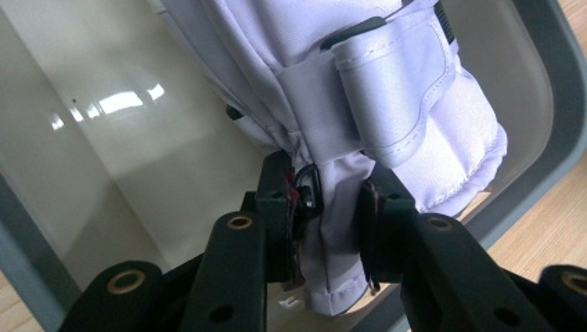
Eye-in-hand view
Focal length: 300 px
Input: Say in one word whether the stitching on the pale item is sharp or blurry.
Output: Sharp
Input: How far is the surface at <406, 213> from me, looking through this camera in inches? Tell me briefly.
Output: Roughly 3 in from the viewpoint.
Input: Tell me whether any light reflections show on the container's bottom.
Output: Yes, bright reflections show on the container's bottom.
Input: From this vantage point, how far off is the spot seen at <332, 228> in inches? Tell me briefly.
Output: It's about 3 in away.
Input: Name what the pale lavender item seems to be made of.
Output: Woven fabric
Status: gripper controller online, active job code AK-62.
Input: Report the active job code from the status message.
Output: AK-62
